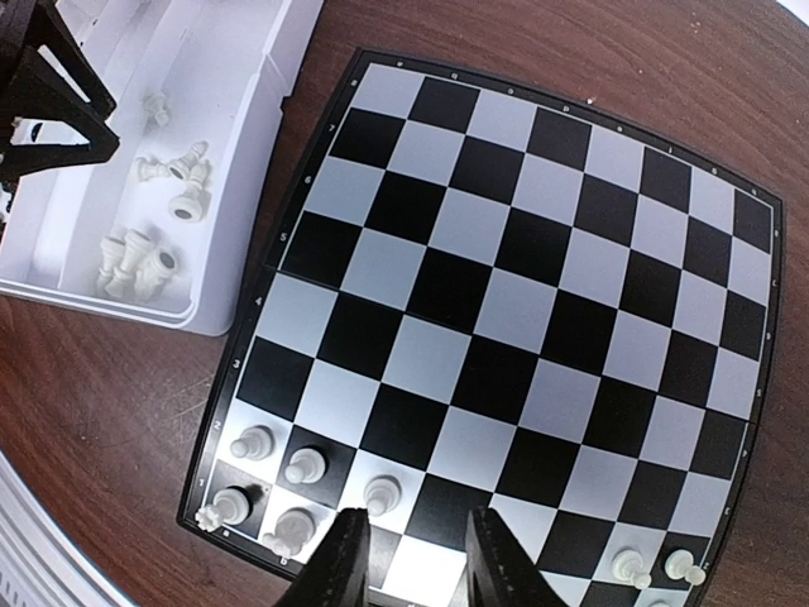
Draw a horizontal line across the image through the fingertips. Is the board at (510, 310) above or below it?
Above
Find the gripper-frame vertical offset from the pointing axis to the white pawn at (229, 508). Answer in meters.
down 0.068
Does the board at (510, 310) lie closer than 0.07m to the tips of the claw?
Nope
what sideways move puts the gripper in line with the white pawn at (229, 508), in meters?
left 0.085
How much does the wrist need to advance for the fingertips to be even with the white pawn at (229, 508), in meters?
0.053
